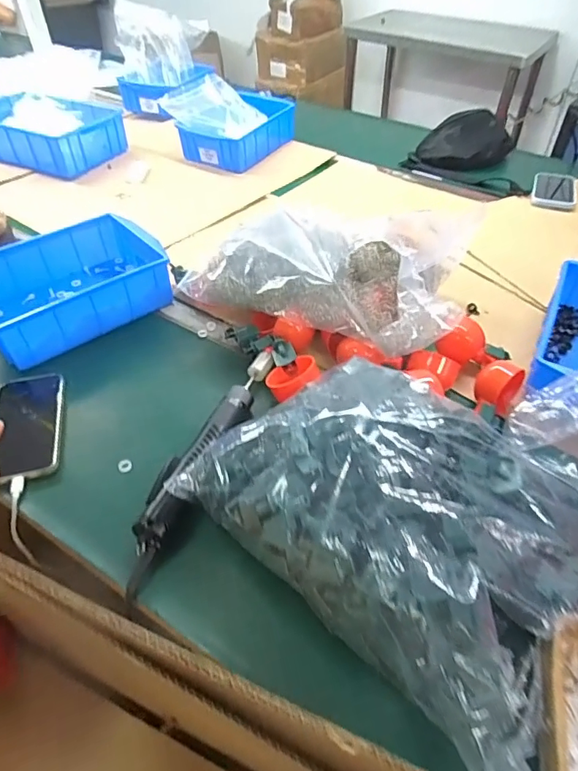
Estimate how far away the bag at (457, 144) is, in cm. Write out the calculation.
Endpoints: (417, 146), (514, 146)
Actual size ≈ 22.8 cm
Size in the image = 514 - 417 = 97 px
Focal length ≈ 480 px
Distance from the camera = focal length · actual size / size in the image = 480 · 22.8 / 97 = 112.8 cm
